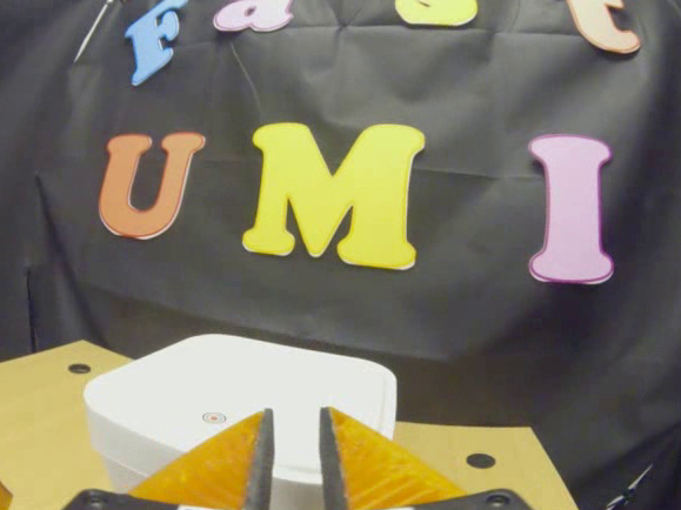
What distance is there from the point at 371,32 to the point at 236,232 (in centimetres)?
59.6

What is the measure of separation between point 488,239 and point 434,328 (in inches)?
8.19

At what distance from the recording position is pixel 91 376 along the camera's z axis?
26.77 inches

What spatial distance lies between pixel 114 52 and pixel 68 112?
27.6cm

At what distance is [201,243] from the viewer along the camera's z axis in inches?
31.13

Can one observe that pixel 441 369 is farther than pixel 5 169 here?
No

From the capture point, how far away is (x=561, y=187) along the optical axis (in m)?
0.586

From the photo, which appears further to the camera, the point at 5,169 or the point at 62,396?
the point at 5,169

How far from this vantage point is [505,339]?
2.072 ft

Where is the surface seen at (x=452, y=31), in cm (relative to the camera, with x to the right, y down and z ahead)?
(25.9, -54.8, 65.7)

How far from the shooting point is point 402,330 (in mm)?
681

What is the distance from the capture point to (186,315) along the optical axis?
2.602 ft

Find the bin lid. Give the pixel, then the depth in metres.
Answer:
(204,393), 0.226 metres

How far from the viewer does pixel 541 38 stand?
0.592m

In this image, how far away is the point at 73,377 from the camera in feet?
2.129

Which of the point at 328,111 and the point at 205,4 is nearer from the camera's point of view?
the point at 328,111

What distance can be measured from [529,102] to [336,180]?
17.14 inches

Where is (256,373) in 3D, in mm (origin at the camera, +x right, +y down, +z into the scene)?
(-65, 107, 280)
